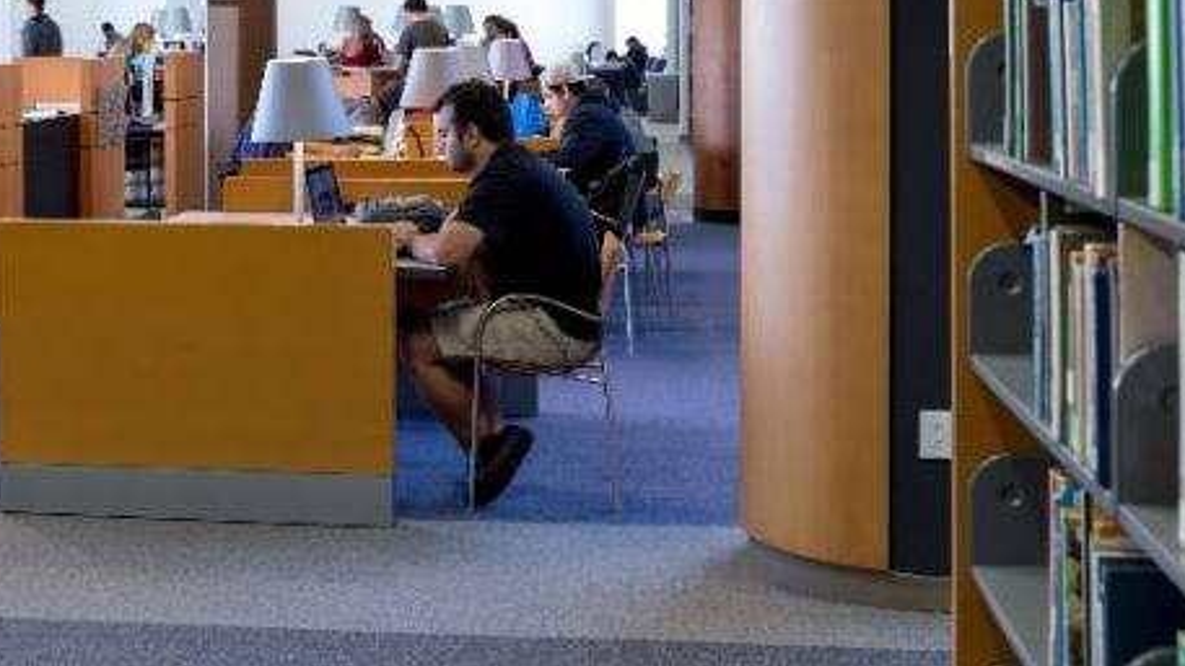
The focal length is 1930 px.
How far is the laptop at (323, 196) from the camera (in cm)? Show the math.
Endpoints: (321, 163), (330, 222)
Actual size ≈ 19.0 cm
Size in the image = √((330 - 321)² + (222 - 163)²) = 60 px
Depth = focal length · actual size / size in the image = 1930 · 19.0 / 60 = 611.2 cm
